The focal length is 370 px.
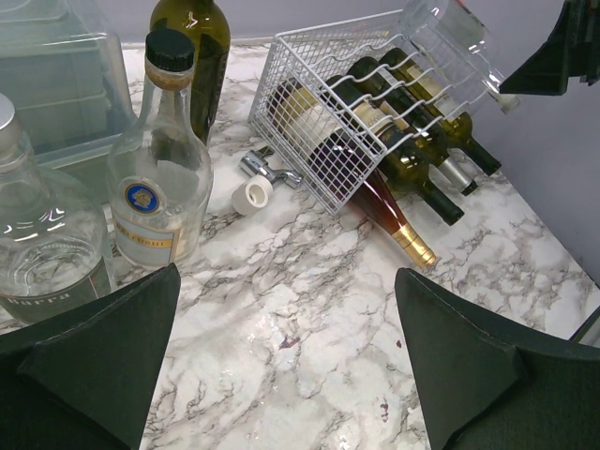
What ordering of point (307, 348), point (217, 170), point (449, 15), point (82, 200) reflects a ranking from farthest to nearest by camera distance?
point (449, 15) → point (217, 170) → point (307, 348) → point (82, 200)

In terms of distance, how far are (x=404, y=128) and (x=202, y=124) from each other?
0.341 m

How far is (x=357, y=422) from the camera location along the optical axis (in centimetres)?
40.0

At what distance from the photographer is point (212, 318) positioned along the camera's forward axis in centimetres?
40.1

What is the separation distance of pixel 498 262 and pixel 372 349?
30.3cm

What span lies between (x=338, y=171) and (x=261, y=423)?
310mm

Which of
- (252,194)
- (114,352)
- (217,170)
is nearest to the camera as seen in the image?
(114,352)

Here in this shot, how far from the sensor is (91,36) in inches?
10.52

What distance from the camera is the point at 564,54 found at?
1.356 feet

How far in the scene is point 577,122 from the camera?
0.656 m

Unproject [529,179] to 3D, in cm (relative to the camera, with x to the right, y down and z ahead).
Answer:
(46.4, -10.3, 74.8)

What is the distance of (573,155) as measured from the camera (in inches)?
26.63

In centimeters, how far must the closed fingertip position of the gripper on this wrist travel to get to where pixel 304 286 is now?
31.5

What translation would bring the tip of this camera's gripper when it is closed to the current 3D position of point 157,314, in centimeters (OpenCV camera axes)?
(-4.4, 1.1, -2.2)

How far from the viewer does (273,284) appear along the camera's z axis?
44.6 centimetres

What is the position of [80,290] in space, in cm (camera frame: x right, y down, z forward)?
(-16.7, 4.5, 27.3)

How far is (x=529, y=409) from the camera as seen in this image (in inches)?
2.44

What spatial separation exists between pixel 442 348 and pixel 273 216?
1.337 feet

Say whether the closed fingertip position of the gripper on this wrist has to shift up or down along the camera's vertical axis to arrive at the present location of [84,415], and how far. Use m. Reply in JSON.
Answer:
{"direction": "down", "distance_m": 0.025}

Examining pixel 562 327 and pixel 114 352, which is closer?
pixel 114 352

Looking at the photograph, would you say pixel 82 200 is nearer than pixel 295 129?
Yes

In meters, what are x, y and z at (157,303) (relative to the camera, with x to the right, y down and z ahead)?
(-0.051, 0.026, 0.128)

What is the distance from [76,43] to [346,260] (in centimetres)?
37.2

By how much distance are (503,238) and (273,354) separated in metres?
0.471

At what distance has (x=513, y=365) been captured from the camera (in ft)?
0.217

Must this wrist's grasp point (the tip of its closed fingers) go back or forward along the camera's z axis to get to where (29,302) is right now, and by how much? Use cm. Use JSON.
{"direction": "forward", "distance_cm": 9.6}

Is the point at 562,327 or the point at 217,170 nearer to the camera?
the point at 217,170
